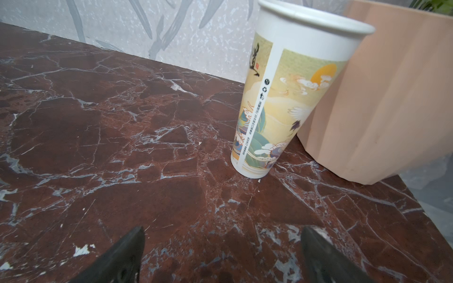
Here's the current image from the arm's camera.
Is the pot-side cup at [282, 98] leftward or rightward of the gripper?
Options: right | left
right
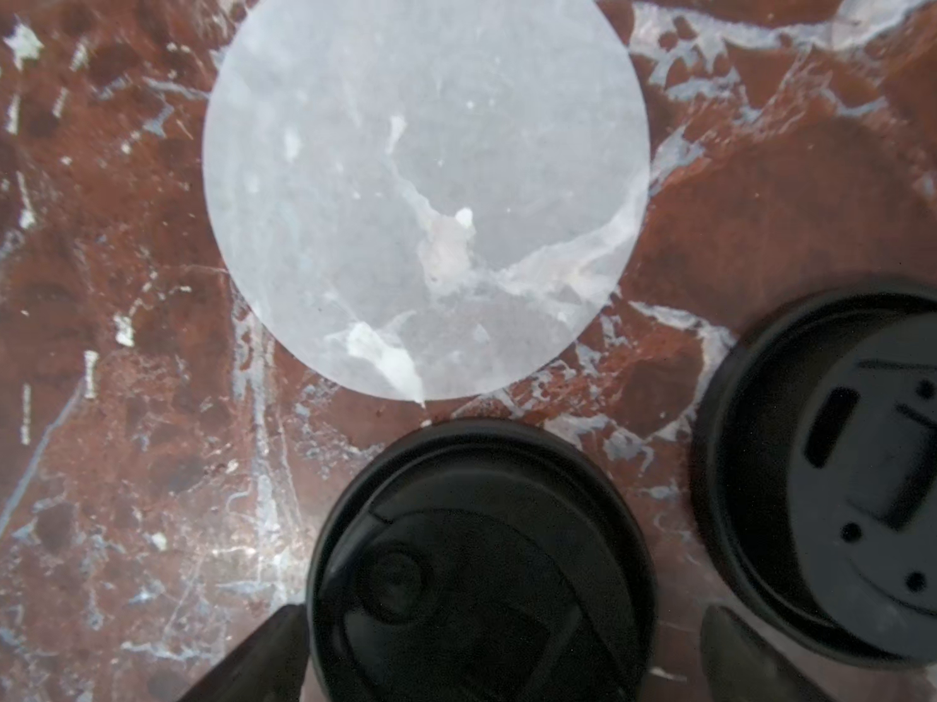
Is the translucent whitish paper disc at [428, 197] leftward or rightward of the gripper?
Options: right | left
left
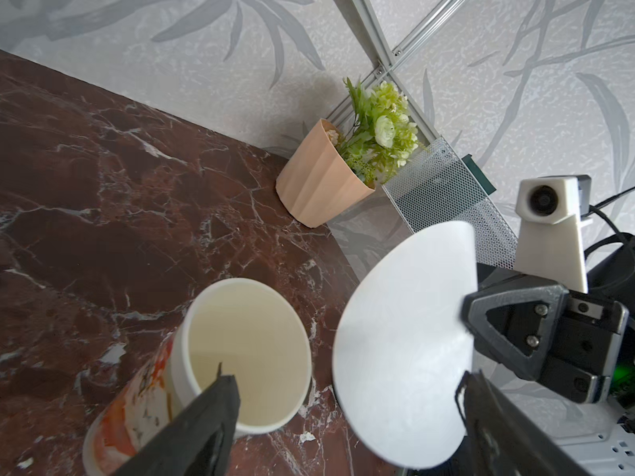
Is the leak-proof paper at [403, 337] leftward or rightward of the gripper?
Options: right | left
right
